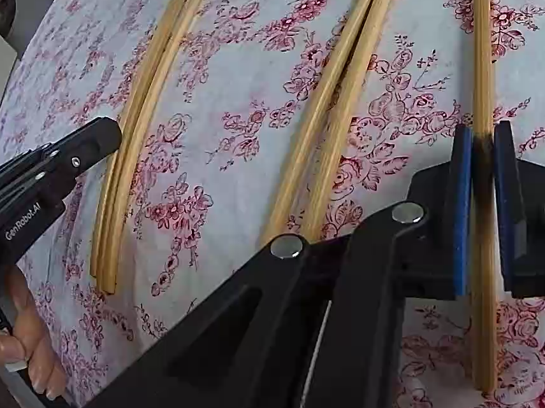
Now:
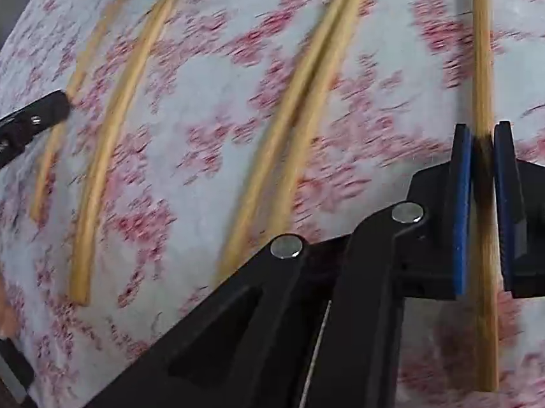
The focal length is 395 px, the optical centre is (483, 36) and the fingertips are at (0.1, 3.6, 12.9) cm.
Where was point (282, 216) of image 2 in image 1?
[322, 196]
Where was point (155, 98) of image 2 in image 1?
[188, 88]
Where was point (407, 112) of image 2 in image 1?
[446, 89]
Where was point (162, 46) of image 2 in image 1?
[193, 37]
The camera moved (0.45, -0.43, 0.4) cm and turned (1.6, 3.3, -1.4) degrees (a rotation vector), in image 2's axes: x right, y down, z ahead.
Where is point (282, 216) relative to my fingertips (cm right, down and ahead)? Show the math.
In image 1: (322, 196)
Lens distortion: too large to triangulate
Depth ≈ 11.4 cm
Right of the camera ≈ -7.0 cm
Down from the camera ≈ 6.3 cm
From the fingertips = (right, down, depth) - fingertips = (-7.0, 6.3, 11.4) - (0.1, 3.6, 12.9) = (-7.1, 2.7, -1.5) cm
Between the fingers? no
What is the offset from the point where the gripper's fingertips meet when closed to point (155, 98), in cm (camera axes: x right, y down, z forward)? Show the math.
In image 1: (188, 88)
Lens distortion: too large to triangulate
Depth ≈ 15.1 cm
Right of the camera ≈ -17.1 cm
Down from the camera ≈ 3.3 cm
From the fingertips = (right, down, depth) - fingertips = (-17.1, 3.3, 15.1) - (0.1, 3.6, 12.9) = (-17.2, -0.3, 2.2) cm
Between the fingers? no
